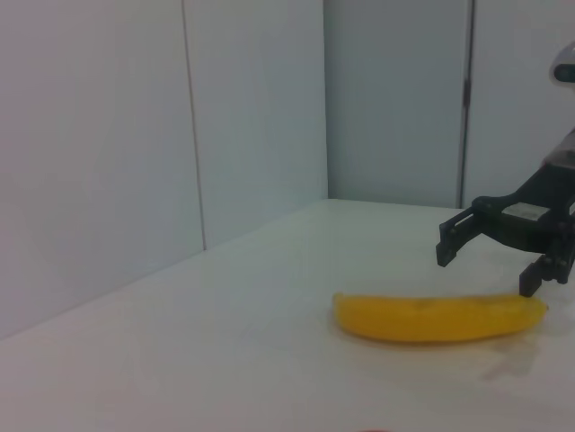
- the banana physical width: 3.8 centimeters
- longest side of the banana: 18.1 centimeters
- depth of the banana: 46.0 centimeters
